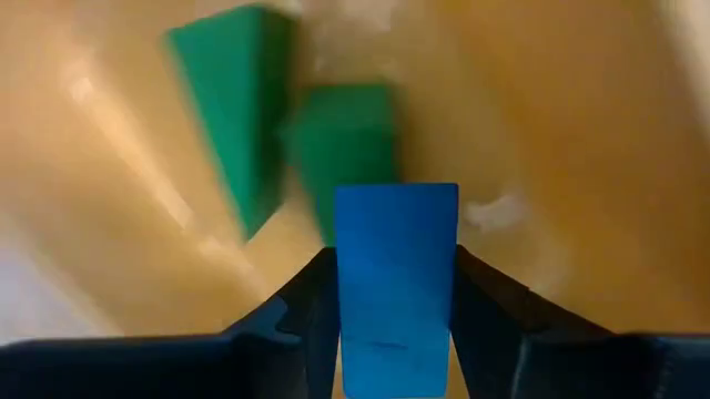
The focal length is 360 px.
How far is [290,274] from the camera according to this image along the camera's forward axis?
15.3 centimetres

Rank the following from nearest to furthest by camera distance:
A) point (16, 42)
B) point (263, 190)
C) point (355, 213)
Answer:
point (355, 213) < point (263, 190) < point (16, 42)

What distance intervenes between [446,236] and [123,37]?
0.427ft

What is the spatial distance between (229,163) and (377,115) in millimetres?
44

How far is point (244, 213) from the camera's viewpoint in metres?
0.11

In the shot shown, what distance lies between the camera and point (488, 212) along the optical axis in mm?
128

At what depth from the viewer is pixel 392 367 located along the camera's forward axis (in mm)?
98

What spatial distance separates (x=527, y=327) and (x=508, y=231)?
0.07m

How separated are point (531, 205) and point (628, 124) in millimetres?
37

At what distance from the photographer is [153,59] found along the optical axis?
0.13 meters

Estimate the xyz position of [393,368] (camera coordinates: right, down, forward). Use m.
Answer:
(0.008, 0.046, 0.098)

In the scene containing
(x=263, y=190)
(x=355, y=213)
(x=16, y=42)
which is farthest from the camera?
(x=16, y=42)

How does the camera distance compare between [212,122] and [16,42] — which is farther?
[16,42]

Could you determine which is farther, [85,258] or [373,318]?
[85,258]

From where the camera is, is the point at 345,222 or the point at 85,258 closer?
the point at 345,222

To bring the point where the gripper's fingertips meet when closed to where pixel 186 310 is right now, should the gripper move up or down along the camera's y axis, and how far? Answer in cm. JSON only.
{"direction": "down", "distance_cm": 3.5}

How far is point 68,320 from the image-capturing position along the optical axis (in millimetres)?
207

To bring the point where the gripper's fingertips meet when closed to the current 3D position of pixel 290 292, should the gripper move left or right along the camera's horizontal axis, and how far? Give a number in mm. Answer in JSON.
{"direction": "left", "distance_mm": 26}

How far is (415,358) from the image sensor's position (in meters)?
0.10

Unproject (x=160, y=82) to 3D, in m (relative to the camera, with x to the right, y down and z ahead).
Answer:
(-0.074, -0.043, 0.131)

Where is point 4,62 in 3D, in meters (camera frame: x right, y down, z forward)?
(-0.141, -0.055, 0.142)

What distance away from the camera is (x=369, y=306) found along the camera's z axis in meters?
0.09

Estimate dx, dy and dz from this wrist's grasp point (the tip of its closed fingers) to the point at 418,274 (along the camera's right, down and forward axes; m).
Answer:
(0.004, 0.000, -0.018)

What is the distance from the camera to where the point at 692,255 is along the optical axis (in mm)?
122

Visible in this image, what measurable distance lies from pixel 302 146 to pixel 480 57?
0.199ft

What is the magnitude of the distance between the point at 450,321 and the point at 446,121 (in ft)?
0.21

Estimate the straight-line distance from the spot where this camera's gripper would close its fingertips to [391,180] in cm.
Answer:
2.5
